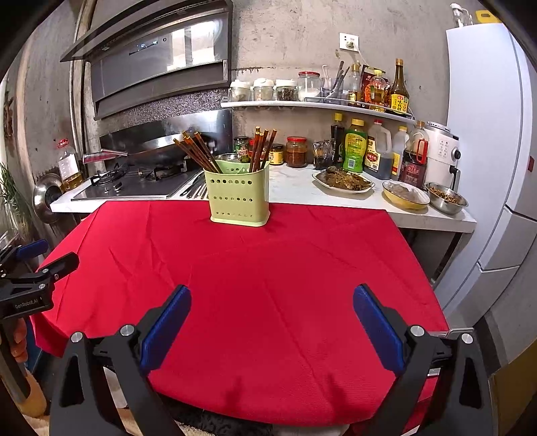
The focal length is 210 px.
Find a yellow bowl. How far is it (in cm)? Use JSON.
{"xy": [399, 202], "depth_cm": 56.0}
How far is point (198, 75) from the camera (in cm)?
69.9
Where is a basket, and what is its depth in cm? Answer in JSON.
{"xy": [237, 197], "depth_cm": 44.9}
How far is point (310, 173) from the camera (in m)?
0.810
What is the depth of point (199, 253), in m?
0.401
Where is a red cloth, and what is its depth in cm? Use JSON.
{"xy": [273, 342], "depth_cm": 24.9}
